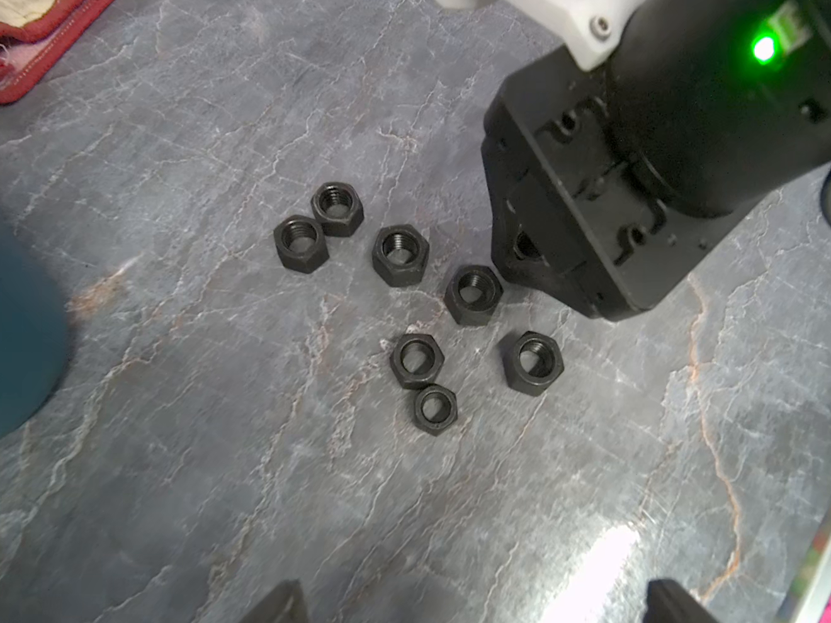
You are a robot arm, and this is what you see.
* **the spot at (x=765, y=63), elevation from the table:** 0.137 m.
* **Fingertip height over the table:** 0.077 m.
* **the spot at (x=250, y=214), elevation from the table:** 0.000 m.
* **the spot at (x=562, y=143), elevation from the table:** 0.105 m.
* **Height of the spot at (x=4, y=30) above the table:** 0.017 m.
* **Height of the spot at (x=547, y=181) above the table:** 0.102 m.
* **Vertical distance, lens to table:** 0.182 m.
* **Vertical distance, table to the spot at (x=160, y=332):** 0.000 m.
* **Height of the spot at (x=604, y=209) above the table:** 0.100 m.
